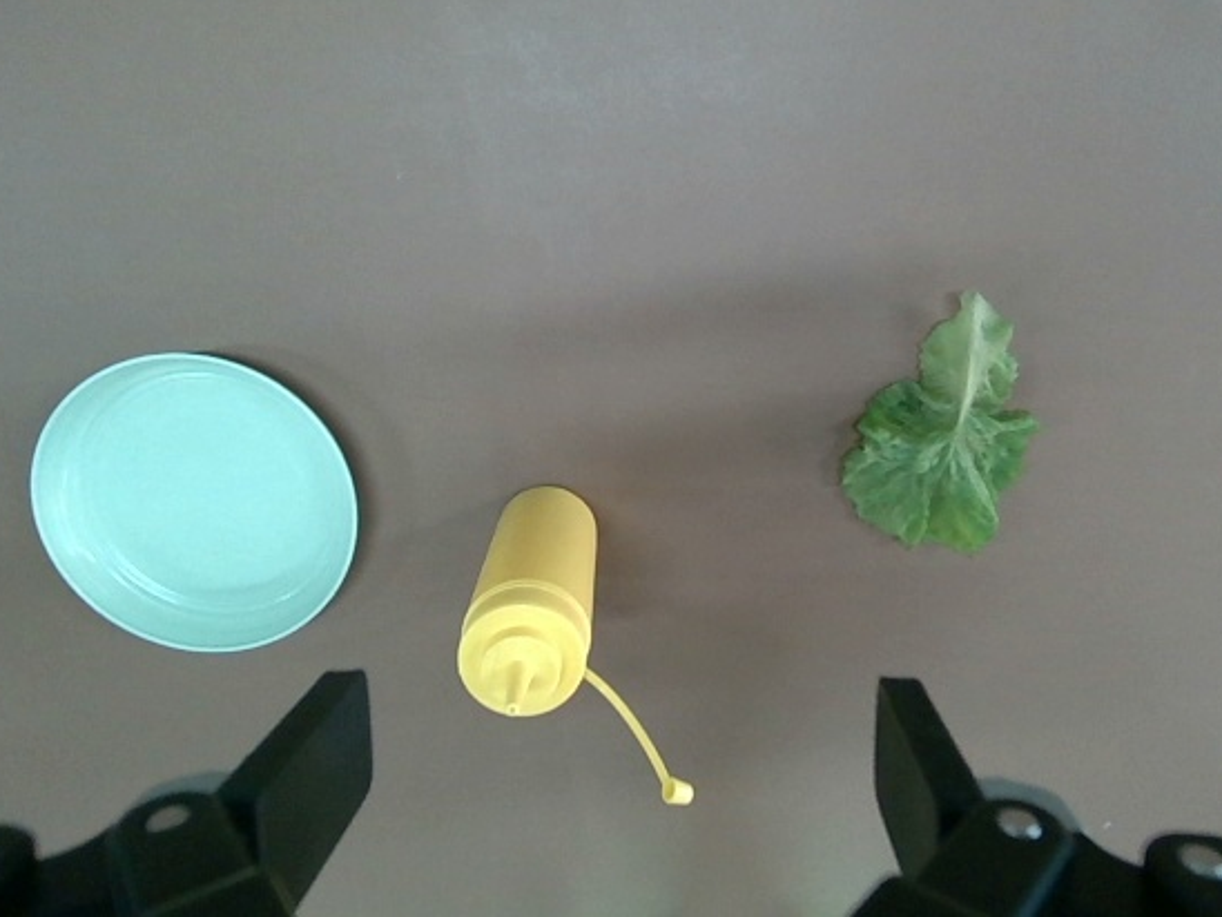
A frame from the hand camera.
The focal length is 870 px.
* **the mint-green plate width across:** 0.197 m
* **the yellow squeeze bottle z-depth:** 0.403 m
* **true distance the yellow squeeze bottle at (527, 639) to the mint-green plate at (195, 494):** 0.288 m
